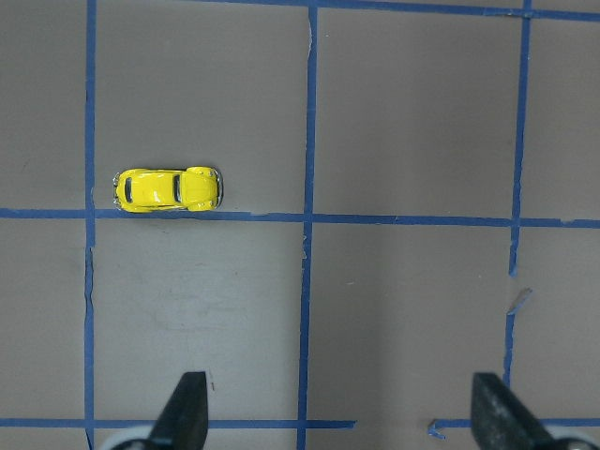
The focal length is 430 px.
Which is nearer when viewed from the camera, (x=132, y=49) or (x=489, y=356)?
(x=132, y=49)

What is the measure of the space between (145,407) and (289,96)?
1.270ft

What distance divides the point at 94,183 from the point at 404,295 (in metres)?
0.370

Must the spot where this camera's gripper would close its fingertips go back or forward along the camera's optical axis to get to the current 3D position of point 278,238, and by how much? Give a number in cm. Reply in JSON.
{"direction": "forward", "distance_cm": 33.1}

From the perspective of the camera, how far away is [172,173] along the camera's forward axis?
1.476 feet

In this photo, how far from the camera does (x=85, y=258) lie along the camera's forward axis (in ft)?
1.581

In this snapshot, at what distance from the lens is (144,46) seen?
472 mm

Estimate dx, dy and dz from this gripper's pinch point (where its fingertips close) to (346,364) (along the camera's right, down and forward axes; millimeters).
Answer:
(38, 102, 343)

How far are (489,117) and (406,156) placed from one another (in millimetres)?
105

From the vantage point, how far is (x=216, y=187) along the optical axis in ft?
1.546

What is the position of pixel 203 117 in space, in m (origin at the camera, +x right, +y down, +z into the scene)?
(-0.109, -0.120, 0.480)

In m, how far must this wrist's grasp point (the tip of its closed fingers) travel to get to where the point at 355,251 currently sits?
0.341

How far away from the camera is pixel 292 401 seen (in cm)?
50.2

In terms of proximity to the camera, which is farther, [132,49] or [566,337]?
[566,337]

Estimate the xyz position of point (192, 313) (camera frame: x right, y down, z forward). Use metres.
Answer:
(-0.124, 0.098, 0.491)

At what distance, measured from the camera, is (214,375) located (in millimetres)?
496

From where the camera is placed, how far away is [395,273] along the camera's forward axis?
500 mm

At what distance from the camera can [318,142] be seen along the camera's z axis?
487mm

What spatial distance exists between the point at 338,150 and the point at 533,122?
0.744 ft

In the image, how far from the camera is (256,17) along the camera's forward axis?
476mm

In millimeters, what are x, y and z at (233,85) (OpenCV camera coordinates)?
(-76, -155, 479)

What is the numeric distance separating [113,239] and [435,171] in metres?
0.369

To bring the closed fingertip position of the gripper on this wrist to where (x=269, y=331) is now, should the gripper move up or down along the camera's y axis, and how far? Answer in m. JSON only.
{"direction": "down", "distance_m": 0.062}
